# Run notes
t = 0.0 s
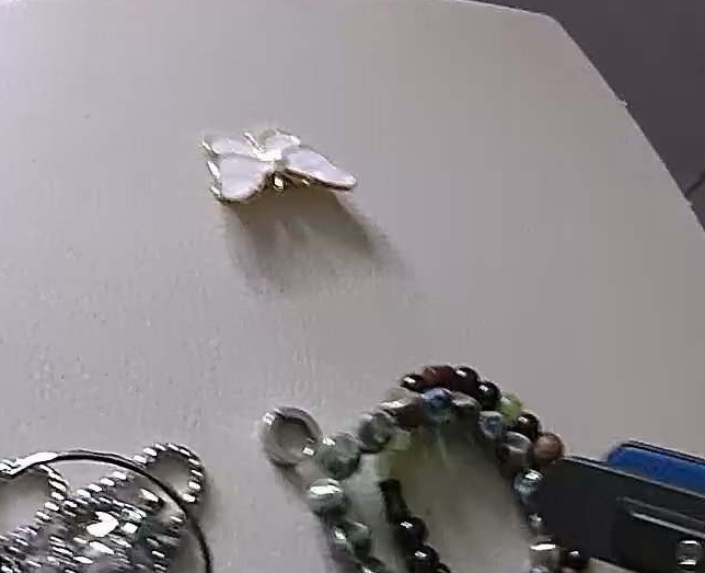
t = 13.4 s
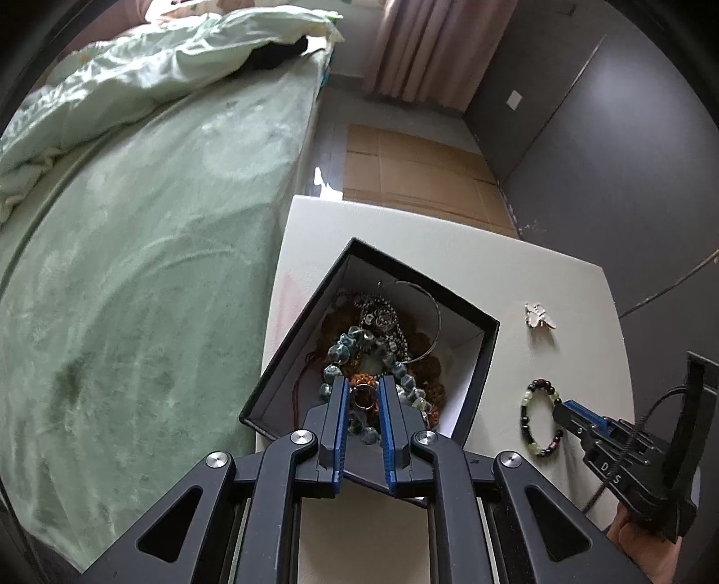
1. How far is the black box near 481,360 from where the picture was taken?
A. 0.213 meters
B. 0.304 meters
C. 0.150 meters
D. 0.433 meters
C.
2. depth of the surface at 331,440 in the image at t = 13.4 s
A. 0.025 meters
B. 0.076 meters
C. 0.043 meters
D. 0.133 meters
B.
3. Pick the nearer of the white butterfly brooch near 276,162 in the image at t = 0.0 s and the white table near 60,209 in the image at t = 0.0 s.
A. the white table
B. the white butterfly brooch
A.
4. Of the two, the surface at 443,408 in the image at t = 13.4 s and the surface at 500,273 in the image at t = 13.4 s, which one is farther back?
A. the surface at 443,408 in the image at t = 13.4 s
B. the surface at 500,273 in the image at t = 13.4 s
B.
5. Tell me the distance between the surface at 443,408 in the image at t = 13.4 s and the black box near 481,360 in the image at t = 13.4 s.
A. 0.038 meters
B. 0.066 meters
A.
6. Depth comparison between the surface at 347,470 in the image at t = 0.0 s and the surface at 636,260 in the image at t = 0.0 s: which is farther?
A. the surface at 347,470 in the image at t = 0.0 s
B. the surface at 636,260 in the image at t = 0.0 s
B.
